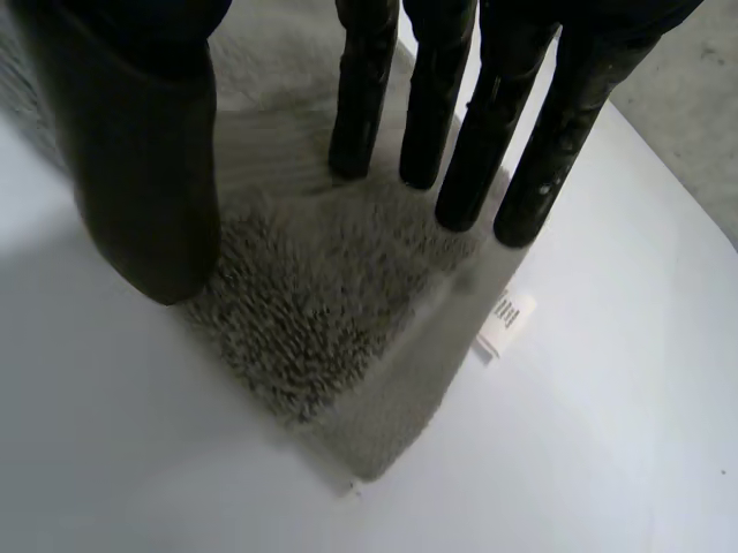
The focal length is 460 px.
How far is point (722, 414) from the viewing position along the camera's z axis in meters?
0.29

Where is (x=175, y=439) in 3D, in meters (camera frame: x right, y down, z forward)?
(-0.050, 0.044, 0.120)

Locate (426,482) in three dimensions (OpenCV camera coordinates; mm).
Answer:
(20, 69, 150)

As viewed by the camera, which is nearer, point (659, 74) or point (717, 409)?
point (717, 409)

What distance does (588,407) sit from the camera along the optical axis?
210 mm

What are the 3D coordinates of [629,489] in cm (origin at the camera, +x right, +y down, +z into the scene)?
(11.8, 9.7, 20.1)

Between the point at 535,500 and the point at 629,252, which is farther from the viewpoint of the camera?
the point at 629,252

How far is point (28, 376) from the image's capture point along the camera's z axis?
0.359 ft

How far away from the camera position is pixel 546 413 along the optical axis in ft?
0.63

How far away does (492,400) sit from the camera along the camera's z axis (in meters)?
0.18

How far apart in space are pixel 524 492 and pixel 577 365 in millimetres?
77

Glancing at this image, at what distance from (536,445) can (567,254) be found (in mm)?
129

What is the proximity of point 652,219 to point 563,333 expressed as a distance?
0.26 meters

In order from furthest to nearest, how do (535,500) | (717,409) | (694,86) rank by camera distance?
(694,86) → (717,409) → (535,500)

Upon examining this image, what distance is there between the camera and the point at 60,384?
0.11 metres

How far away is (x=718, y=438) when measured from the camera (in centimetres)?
27.5

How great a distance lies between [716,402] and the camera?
0.30m

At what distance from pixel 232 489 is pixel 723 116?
2.229 feet

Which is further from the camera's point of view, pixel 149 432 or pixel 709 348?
pixel 709 348

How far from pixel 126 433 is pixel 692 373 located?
0.33m

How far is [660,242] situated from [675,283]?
4.6 centimetres

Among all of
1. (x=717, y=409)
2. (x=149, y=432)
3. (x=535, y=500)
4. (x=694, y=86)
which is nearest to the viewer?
(x=149, y=432)

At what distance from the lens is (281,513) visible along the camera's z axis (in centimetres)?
12.5
